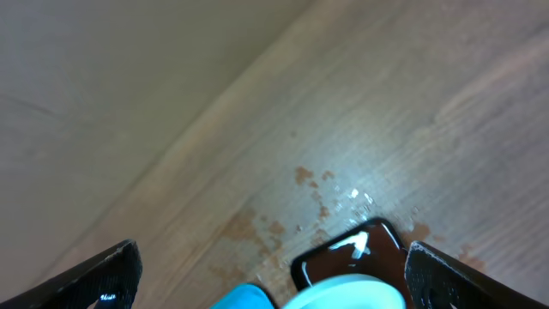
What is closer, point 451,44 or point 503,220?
point 503,220

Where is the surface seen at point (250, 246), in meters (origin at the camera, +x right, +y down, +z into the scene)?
(-0.042, 0.186, 0.554)

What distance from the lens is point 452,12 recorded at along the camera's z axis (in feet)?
1.636

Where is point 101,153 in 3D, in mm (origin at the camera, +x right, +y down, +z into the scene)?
(-379, 0, 615)

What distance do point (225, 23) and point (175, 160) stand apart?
34.4 cm

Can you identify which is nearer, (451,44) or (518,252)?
(518,252)

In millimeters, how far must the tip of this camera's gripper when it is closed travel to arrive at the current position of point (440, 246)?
432

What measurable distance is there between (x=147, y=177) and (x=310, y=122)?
0.449 meters

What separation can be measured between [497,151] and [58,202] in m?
0.883

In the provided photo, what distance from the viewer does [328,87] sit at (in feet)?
1.856

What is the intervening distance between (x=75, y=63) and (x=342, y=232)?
53.6 cm

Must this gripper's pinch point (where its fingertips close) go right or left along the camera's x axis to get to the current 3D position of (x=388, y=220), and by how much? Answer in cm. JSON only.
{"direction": "right", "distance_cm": 19.4}

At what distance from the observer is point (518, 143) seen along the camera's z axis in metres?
0.412

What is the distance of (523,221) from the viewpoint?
389 mm

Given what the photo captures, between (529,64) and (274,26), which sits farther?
(274,26)

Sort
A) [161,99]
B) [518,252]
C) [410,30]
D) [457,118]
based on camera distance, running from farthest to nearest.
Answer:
[161,99]
[410,30]
[457,118]
[518,252]

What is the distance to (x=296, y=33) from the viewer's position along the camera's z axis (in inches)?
24.88

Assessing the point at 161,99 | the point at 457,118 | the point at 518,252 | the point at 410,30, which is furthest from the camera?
the point at 161,99

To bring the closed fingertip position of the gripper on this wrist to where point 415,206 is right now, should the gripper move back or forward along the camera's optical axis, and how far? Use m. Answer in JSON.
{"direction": "forward", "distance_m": 0.356}

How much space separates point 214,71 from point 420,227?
0.510m

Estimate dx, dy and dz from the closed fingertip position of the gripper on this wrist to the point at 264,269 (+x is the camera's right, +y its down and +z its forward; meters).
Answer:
(-0.014, 0.187, 0.436)

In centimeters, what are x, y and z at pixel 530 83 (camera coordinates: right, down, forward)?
(39.8, -10.7, 42.4)

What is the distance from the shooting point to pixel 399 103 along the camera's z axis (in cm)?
50.0

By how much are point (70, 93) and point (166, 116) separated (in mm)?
192

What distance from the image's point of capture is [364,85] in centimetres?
53.6

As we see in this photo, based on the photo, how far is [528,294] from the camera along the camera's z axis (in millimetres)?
370

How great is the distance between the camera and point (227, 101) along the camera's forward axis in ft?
2.191
